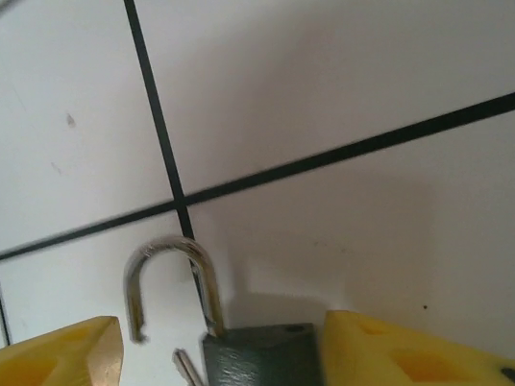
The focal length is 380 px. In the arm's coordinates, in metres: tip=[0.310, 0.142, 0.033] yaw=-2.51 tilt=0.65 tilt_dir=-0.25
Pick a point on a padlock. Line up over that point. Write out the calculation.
Padlock: at (264, 374)
Spot straight below the gripper: (253, 310)
Error right in the image ~ 0.008 m
Error up in the image ~ -0.013 m
Image right, in the arm's axes = (cos(yaw), sin(yaw)) = (cos(-2.51), sin(-2.51)) = (-0.807, -0.590)
Image up, in the arm's axes = (-sin(yaw), cos(yaw)) = (0.590, -0.807)
Move = error right * image right + error up * image up = 0.008 * (-0.807, -0.590) + (-0.013) * (0.590, -0.807) = (-0.014, 0.006) m
New position = tip + move = (0.310, 0.142) + (-0.014, 0.006) = (0.296, 0.148) m
Distance to move = sqrt((-0.014)**2 + 0.006**2) = 0.015 m
Lined up to begin with (within 0.02 m)? 0.015 < 0.02, so yes
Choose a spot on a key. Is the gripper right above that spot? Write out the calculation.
Key: at (183, 363)
Spot straight below the gripper: (253, 310)
Error right in the image ~ -0.025 m
Error up in the image ~ -0.020 m
Image right, in the arm's axes = (cos(yaw), sin(yaw)) = (cos(-2.51), sin(-2.51)) = (-0.807, -0.590)
Image up, in the arm's axes = (-sin(yaw), cos(yaw)) = (0.590, -0.807)
Move = error right * image right + error up * image up = -0.025 * (-0.807, -0.590) + (-0.020) * (0.590, -0.807) = (0.008, 0.031) m
New position = tip + move = (0.310, 0.142) + (0.008, 0.031) = (0.318, 0.173) m
Distance to move = sqrt(0.008**2 + 0.031**2) = 0.032 m
Lined up (within 0.02 m)? 0.032 >= 0.02, so no
